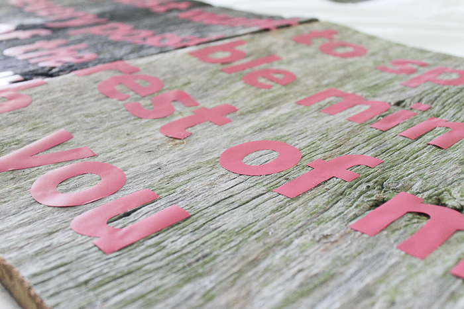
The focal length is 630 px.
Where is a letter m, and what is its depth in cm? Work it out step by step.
Location: (347, 104)
Edges: (297, 101), (387, 110)
Apparent size = sqrt((387 - 297)^2 + (110 - 101)^2) = 90 px
Physical size ≈ 5.2 cm
Depth = focal length * physical size / apparent size = 630 * 5.2 / 90 = 36.4 cm
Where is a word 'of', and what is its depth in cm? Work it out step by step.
Location: (291, 161)
Edges: (219, 159), (382, 161)
Apparent size = sqrt((382 - 219)^2 + (161 - 159)^2) = 163 px
Physical size ≈ 7.7 cm
Depth = focal length * physical size / apparent size = 630 * 7.7 / 163 = 29.8 cm
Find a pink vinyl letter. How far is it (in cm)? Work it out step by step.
Location: (129, 232)
Edges: (72, 229), (187, 212)
Apparent size = sqrt((187 - 72)^2 + (229 - 212)^2) = 116 px
Physical size ≈ 4.8 cm
Depth = focal length * physical size / apparent size = 630 * 4.8 / 116 = 26.1 cm
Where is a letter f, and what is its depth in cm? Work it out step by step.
Location: (327, 173)
Edges: (274, 190), (378, 159)
Apparent size = sqrt((378 - 274)^2 + (190 - 159)^2) = 109 px
Physical size ≈ 5.0 cm
Depth = focal length * physical size / apparent size = 630 * 5.0 / 109 = 28.9 cm
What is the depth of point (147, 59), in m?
0.43
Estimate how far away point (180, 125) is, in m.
0.34
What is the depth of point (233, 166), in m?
0.30
